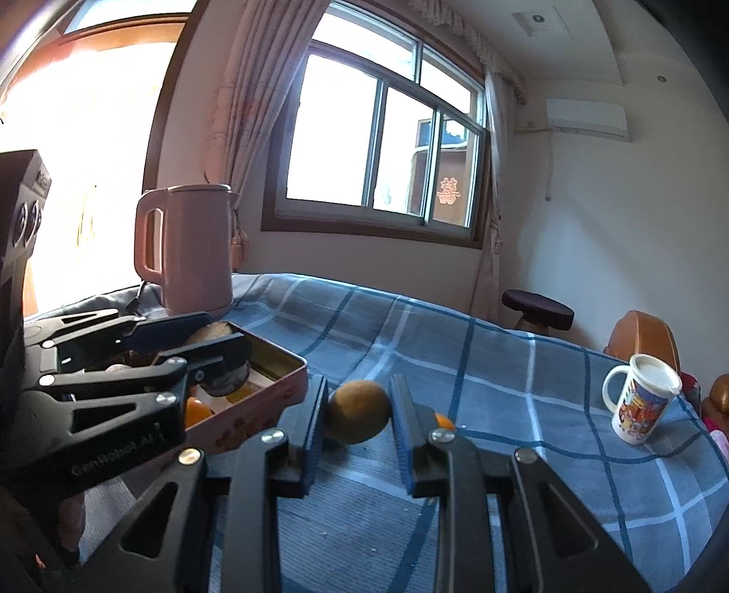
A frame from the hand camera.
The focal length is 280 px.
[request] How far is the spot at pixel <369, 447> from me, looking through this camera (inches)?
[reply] 8.6 inches
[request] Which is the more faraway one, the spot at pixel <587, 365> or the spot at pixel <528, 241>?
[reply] The spot at pixel <528, 241>
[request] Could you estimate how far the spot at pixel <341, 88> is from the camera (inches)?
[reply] 45.9 inches
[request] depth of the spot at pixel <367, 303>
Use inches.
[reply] 17.8 inches
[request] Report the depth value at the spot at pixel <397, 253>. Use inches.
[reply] 66.1 inches
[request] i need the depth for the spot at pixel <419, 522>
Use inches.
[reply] 5.9 inches
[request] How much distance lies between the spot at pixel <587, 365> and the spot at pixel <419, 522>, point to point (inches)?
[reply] 13.8 inches
